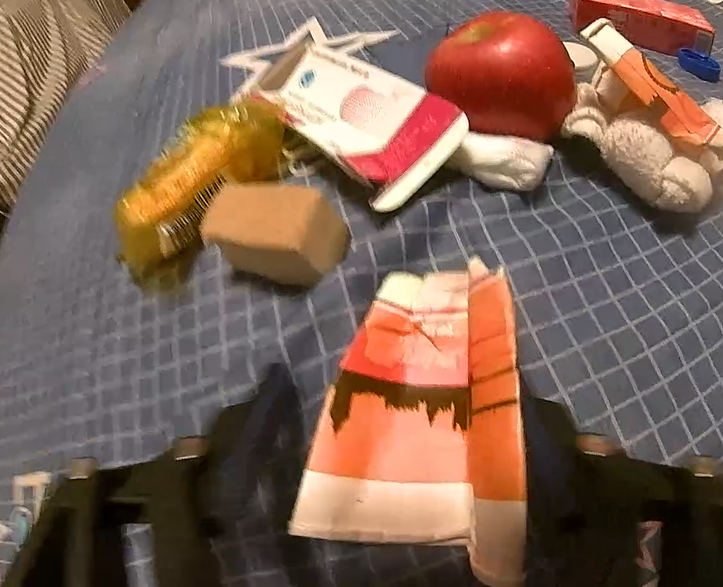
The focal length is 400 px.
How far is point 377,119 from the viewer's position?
15.4 centimetres

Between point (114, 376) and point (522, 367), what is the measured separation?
0.169 meters

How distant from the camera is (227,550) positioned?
108 millimetres

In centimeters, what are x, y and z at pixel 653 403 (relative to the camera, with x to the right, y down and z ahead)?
(9.4, 3.7, 9.9)

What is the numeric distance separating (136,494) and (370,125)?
152 mm

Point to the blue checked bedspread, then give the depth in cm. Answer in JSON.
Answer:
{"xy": [615, 299], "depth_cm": 11.9}

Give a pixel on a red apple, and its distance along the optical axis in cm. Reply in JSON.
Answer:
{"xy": [500, 74], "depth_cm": 13.3}

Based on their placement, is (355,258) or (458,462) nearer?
(458,462)

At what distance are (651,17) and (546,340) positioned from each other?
27.9cm

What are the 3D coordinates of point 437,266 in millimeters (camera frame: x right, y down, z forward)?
(27, -10, 139)

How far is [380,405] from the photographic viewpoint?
0.106 metres

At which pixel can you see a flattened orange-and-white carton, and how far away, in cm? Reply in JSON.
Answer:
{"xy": [416, 428], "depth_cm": 10.2}

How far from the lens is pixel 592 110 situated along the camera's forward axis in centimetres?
13.4

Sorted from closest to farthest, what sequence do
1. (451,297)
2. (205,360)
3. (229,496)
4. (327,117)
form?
(229,496) < (451,297) < (205,360) < (327,117)

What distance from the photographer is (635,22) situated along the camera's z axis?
190 millimetres

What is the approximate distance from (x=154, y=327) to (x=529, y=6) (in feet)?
1.168

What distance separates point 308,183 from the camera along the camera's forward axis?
0.172 m

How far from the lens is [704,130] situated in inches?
3.99

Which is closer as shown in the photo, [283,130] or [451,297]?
[451,297]

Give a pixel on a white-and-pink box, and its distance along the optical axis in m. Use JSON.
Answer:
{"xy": [365, 119], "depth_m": 0.156}

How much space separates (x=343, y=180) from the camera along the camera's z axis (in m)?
0.168

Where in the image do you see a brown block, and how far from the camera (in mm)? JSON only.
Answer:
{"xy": [275, 235], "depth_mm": 126}

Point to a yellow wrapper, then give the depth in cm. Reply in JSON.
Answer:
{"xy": [185, 177], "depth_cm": 15.5}
